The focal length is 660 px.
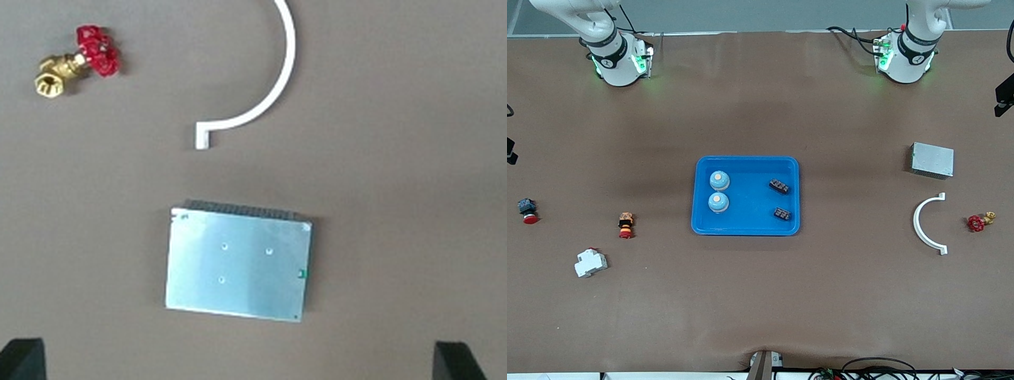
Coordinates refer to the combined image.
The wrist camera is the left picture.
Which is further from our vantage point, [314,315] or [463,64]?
[314,315]

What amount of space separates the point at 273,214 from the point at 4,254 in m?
0.278

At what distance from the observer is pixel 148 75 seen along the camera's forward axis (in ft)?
2.065

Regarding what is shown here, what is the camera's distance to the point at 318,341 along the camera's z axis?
67.9 cm

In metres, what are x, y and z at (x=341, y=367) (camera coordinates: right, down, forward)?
(0.090, 0.179, 0.683)

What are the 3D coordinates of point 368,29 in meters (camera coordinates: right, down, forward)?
(0.109, -0.151, 0.604)

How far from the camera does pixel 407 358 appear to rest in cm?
67.6

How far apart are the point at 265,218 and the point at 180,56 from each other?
6.81 inches

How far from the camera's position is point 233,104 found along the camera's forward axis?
2.067ft

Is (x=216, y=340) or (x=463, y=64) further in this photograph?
(x=216, y=340)

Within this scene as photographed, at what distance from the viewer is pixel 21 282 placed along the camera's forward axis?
68.7 centimetres

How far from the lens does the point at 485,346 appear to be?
0.668 meters

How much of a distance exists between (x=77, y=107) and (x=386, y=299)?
358 mm

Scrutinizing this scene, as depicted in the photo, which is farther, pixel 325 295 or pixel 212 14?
pixel 325 295

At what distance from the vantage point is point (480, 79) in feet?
1.993

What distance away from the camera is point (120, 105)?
63.8 centimetres

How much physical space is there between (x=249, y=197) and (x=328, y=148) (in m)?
0.090
